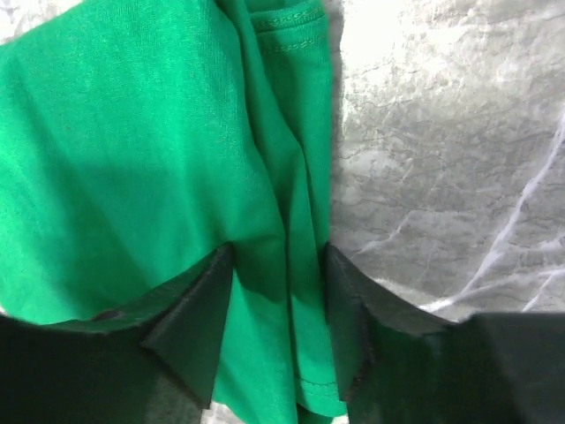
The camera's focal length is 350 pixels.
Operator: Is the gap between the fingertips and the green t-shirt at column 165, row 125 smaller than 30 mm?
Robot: No.
